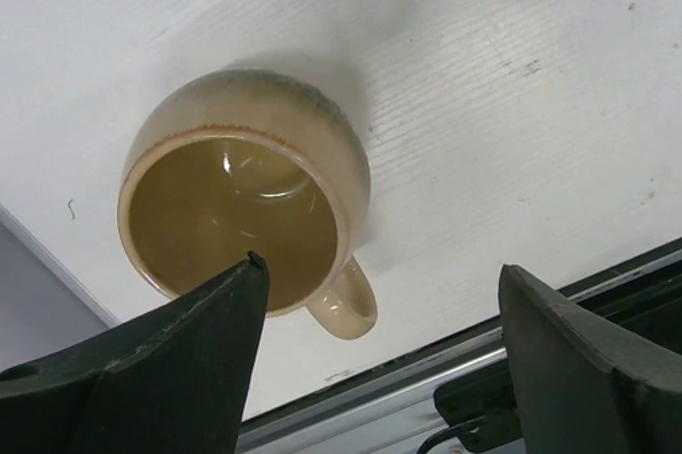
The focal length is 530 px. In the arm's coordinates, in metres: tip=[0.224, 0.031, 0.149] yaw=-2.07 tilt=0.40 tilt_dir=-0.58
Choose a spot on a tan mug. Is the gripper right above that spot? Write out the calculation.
Tan mug: pixel (246, 161)
Going straight down, the gripper lands at: (384, 120)
Gap right in the picture: about -0.071 m
Gap up in the picture: about -0.020 m
Picture right, in the arm's axes = (cos(yaw), sin(yaw)) = (cos(-2.07), sin(-2.07)) = (-0.479, -0.878)
Picture up, in the arm's axes = (-sin(yaw), cos(yaw)) = (0.878, -0.479)
Move = gap right * picture right + gap up * picture up = -0.071 * (-0.479, -0.878) + (-0.020) * (0.878, -0.479) = (0.016, 0.072) m
Target = tip + move = (0.224, 0.031) + (0.016, 0.072) = (0.240, 0.103) m
Distance to move = sqrt(0.016^2 + 0.072^2) = 0.074 m
Lined up (within 0.02 m)? 0.074 >= 0.02, so no
